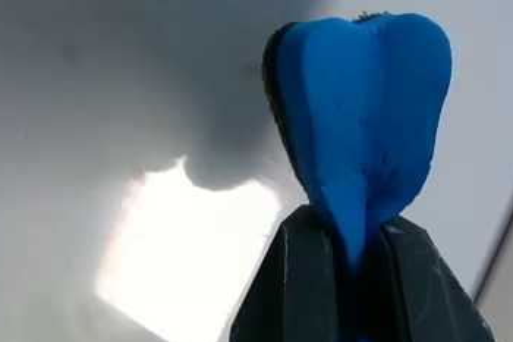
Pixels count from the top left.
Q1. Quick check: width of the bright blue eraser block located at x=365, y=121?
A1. around 3.0 centimeters

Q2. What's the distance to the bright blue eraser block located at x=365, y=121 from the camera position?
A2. around 11.0 centimeters

